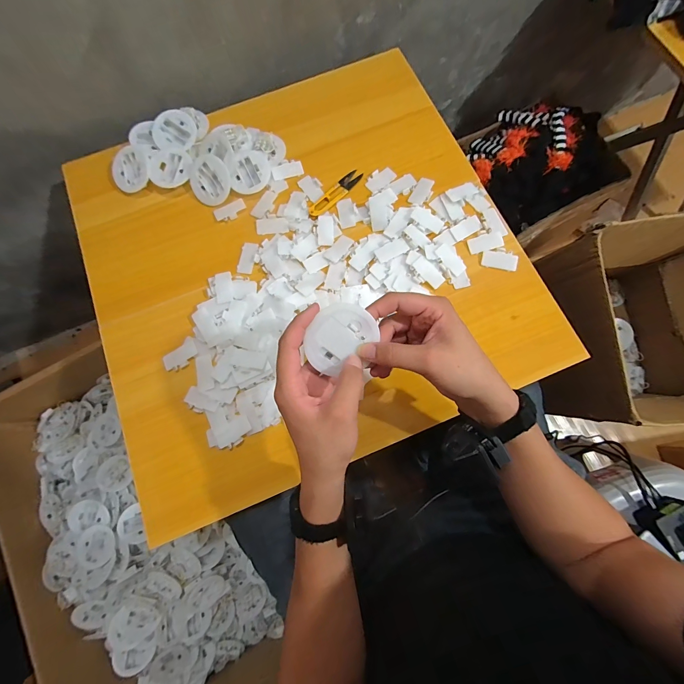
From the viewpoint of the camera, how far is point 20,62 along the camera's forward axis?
1.390 ft

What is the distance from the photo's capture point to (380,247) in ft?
1.50

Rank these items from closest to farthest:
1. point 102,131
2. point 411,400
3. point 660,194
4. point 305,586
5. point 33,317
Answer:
point 305,586 → point 411,400 → point 102,131 → point 33,317 → point 660,194

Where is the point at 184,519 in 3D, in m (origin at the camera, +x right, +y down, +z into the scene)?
(-0.188, 0.212, 0.382)

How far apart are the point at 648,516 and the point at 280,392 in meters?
0.67

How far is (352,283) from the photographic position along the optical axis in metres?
0.45

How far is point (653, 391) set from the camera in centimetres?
63.0

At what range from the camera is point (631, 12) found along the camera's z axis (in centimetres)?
55.0

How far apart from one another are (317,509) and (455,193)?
45.5 centimetres

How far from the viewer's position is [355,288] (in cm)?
44.6

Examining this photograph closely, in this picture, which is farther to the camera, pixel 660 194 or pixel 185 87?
pixel 660 194

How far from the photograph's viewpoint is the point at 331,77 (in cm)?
55.6

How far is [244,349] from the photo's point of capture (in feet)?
1.37

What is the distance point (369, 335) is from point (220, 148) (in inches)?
16.00

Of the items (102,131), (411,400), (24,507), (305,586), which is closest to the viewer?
(305,586)

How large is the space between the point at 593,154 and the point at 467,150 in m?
0.26

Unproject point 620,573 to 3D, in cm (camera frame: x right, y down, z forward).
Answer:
(24.2, 20.1, 27.8)

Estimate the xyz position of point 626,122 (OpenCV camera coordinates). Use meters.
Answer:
(0.960, -0.739, 1.080)

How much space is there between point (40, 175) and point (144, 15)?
31.2 centimetres

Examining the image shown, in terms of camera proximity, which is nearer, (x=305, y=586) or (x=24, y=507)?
(x=305, y=586)

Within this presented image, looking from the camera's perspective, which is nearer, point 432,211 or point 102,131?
point 432,211

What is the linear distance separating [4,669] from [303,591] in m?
0.61

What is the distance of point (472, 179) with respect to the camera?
0.49 m
